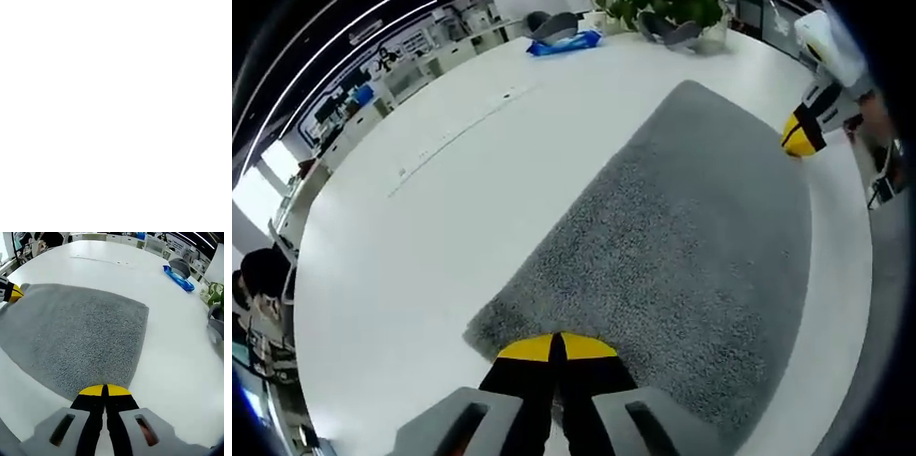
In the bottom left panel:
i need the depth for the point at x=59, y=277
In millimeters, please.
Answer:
~208 mm
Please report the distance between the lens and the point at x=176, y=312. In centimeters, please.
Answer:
~20.8 cm
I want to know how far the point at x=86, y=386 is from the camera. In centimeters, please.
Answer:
~11.0 cm
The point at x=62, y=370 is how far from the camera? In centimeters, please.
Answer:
~11.0 cm
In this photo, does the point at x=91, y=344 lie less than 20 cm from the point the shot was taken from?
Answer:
yep
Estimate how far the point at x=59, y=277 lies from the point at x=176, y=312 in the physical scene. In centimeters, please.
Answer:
~33.8 cm
